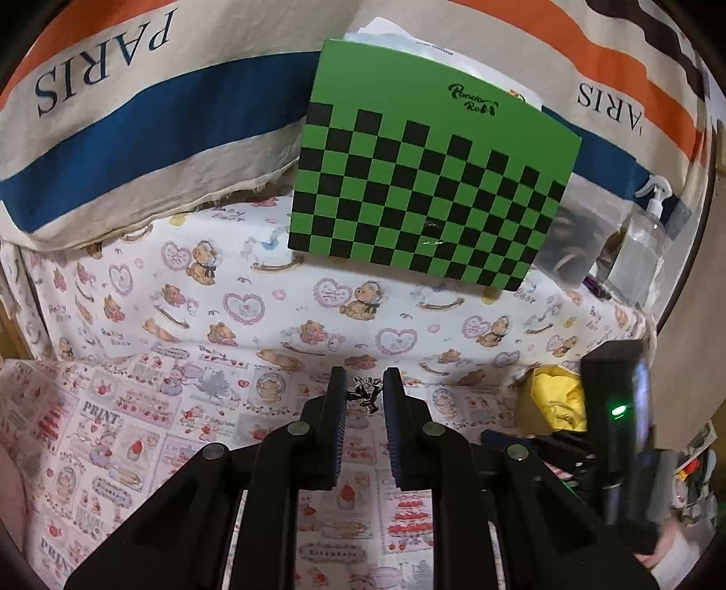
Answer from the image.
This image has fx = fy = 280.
> Depth check: which is nearer the camera, the small dark charm @ (x=364, y=394) or point (x=395, y=221)?
The small dark charm @ (x=364, y=394).
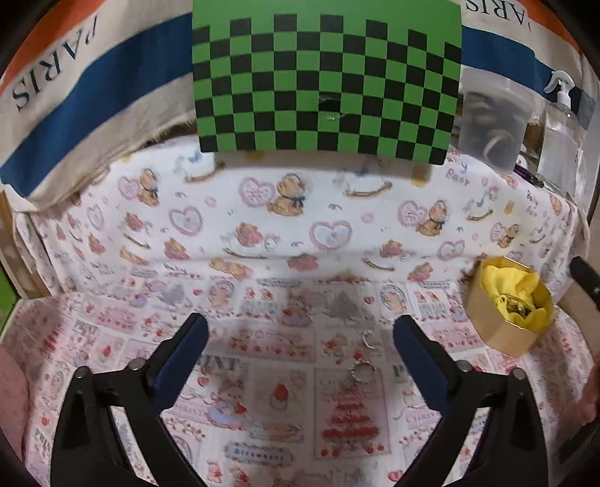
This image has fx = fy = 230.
> Depth check: which is nearer the camera, the printed cloth @ (x=263, y=375) or point (x=122, y=283)?
The printed cloth @ (x=263, y=375).
